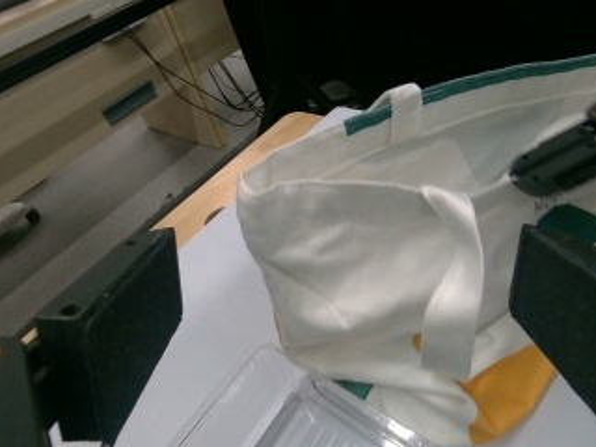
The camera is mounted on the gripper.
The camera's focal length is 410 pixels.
Prompt: is the point at (306, 77) nearer to camera compared to the point at (567, 131)
Response: no

Prompt: Q: distance between the point at (401, 256) and the point at (205, 151), in centimeters?
Response: 167 cm

Prompt: What's the depth to the point at (211, 81), in centimeters?
Response: 172 cm

Prompt: In this image, is the point at (280, 34) over 60 cm away from the camera?
Response: yes

Prompt: the depth at the point at (127, 129), in centimeters?
Response: 214 cm

Prompt: Range to the point at (205, 151), in centimeters?
Response: 180 cm

Prompt: If I drew a straight line from the point at (211, 81) to the point at (306, 77), how long would it be, in centimeters?
Response: 46 cm

